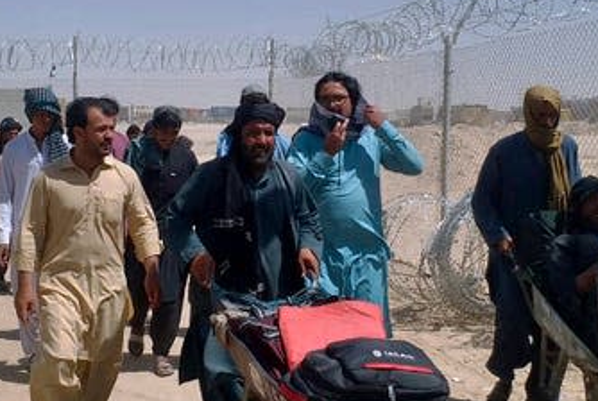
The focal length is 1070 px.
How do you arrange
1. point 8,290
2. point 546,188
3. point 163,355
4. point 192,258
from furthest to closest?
1. point 8,290
2. point 163,355
3. point 546,188
4. point 192,258

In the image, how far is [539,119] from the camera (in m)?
5.81

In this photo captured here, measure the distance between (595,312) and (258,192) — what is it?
1767 millimetres

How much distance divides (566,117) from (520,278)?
2.12 meters

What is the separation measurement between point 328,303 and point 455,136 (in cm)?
1397

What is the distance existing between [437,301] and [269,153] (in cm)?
486

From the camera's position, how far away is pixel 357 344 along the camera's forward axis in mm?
3576

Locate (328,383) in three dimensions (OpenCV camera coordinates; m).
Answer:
(0.09, 0.59, 3.43)

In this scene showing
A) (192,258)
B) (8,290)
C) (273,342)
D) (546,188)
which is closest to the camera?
(273,342)

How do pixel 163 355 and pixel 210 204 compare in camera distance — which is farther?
pixel 163 355

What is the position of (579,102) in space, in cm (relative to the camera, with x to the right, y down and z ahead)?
(228, -79, 872)

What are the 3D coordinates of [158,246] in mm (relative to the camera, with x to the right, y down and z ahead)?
(-672, 219, 5158)

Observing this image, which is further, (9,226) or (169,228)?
(9,226)

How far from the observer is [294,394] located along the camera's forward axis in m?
3.53

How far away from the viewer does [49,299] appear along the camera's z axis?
4814 mm

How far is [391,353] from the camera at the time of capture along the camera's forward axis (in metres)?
3.53

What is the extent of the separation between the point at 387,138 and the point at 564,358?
1.55m

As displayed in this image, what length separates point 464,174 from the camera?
16.8 metres

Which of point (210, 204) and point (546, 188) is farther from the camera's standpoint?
point (546, 188)

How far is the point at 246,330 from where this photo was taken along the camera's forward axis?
4.12 m

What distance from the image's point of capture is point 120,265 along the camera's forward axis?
5.03m

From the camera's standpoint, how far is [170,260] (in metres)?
7.06

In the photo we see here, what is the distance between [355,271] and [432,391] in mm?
2079
